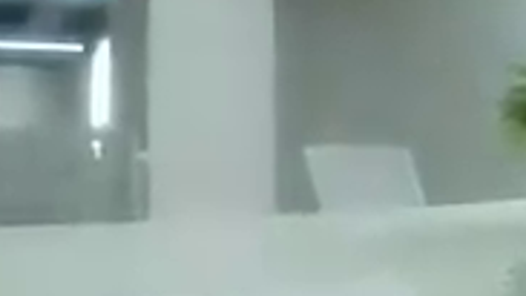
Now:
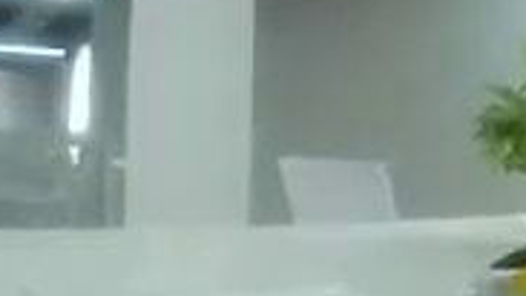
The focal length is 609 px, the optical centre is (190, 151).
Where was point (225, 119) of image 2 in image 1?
[247, 109]
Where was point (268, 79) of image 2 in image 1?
[289, 67]
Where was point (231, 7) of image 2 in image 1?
out of view
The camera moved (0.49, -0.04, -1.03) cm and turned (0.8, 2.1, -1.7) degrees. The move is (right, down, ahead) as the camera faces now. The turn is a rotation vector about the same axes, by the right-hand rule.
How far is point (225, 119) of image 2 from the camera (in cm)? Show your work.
Same point in image 1: (247, 109)
Lens distortion: small
Corrected for the turn = (247, 109) rotated by (-0.8, -2.1, 1.7) degrees = (226, 119)
Parallax in x = 226 - 225 = 1 px, too small to triangulate
Estimated depth ≈ 328.0 cm
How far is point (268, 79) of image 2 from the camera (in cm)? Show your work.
Same point in image 1: (289, 67)
Lens distortion: small
Corrected for the turn = (289, 67) rotated by (-0.8, -2.1, 1.7) degrees = (268, 79)
Parallax in x = 268 - 268 = 0 px, too small to triangulate
Estimated depth ≈ 451.5 cm
